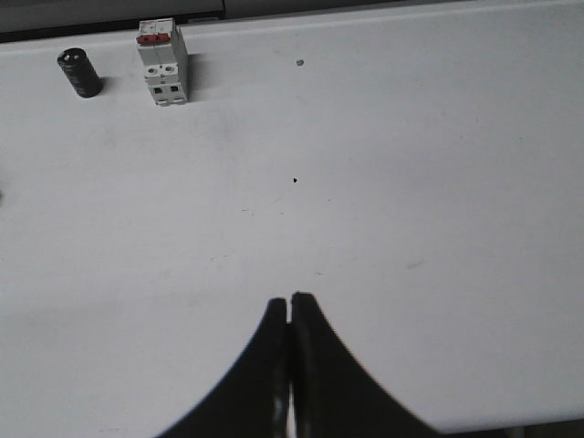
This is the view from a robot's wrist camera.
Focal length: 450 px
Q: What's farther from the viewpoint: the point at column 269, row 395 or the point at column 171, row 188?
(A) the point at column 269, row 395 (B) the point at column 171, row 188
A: (B) the point at column 171, row 188
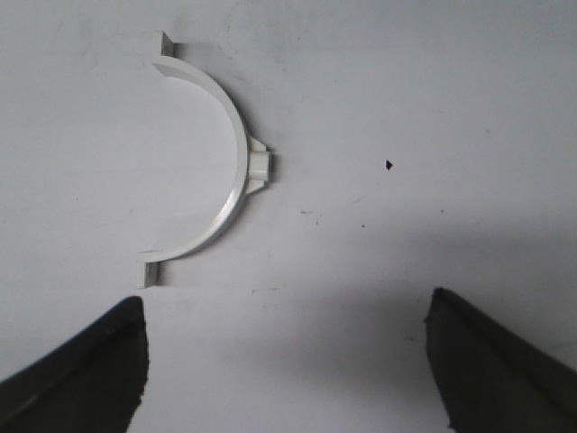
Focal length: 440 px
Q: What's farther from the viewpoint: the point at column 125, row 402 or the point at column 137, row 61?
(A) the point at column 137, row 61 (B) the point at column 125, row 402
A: (A) the point at column 137, row 61
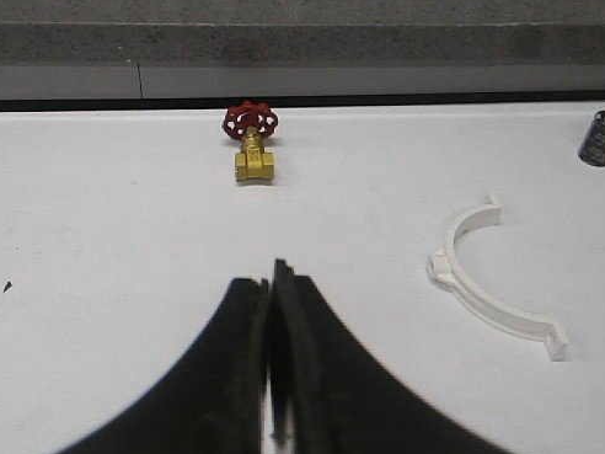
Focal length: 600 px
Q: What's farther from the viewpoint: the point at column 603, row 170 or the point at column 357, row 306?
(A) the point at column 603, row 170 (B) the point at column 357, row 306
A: (A) the point at column 603, row 170
